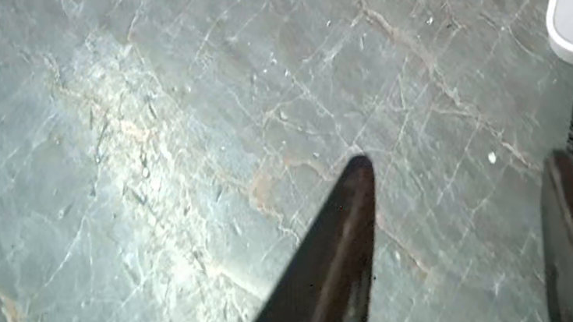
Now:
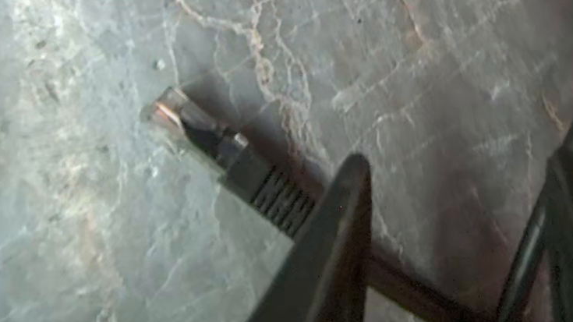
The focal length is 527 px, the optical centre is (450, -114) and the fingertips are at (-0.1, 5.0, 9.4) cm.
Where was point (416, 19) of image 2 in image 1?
[415, 256]
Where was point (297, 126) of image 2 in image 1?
out of view
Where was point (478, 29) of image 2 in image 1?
[464, 240]
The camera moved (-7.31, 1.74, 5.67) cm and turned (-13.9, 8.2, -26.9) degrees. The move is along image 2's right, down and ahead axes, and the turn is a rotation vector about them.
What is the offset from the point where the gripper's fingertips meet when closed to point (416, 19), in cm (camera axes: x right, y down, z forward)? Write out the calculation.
Same point in image 1: (415, 256)
Lens distortion: small
Corrected for the turn = (415, 256) rotated by (13.9, -8.2, 26.9) degrees = (225, 38)
Parallax in x = 225 - 416 = -191 px
Pixels from centre = 225 - 450 = -225 px
Depth = (focal length × move right - pixels from centre × move ahead) / parallax = (527 × (-7.31) - (-225) × 5.67) / (-191) = (-3852.37 - (-1275.75)) / (-191) = -2576.62 / (-191) = 13.5 cm
Right of the camera ≈ -0.9 cm
Down from the camera ≈ 3.2 cm
From the fingertips = (right, down, depth) - fingertips = (-0.9, 3.2, 13.5) - (-0.1, 5.0, 9.4) = (-0.8, -1.8, 4.1) cm
Would the fingertips close on that exact spot? no
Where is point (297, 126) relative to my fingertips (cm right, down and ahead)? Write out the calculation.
Same point in image 1: out of view, so can't triangulate
Depth by eye ≈ 13.3 cm
Right of the camera ≈ -3.9 cm
Down from the camera ≈ 5.7 cm
From the fingertips = (right, down, depth) - fingertips = (-3.9, 5.7, 13.3) - (-0.1, 5.0, 9.4) = (-3.8, 0.7, 3.9) cm
Would the fingertips close on that exact spot? no
